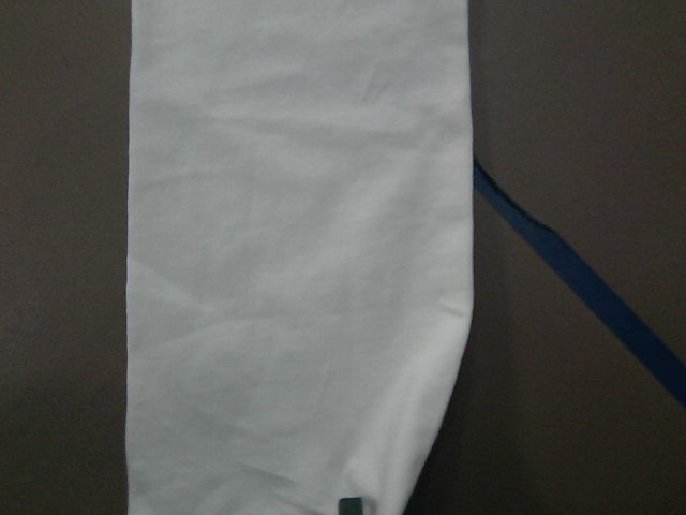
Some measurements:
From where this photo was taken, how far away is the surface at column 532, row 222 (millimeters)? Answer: Estimated at 173 millimeters.
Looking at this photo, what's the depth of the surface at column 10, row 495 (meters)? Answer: Approximately 0.173 meters.
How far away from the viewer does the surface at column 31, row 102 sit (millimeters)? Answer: It's about 199 millimeters away.
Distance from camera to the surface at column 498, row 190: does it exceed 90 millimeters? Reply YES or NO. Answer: YES
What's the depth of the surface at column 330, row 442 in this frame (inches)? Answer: Close to 6.4 inches.
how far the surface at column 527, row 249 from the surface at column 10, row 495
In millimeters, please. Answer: Around 200 millimeters, point to point.
